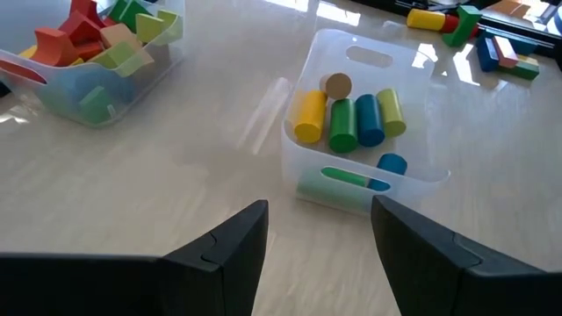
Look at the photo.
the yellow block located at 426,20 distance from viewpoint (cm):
52.9
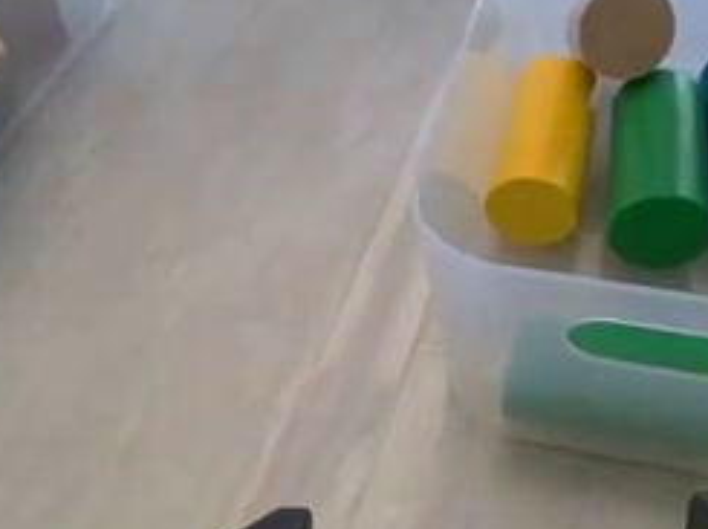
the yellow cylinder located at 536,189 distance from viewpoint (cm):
28.5
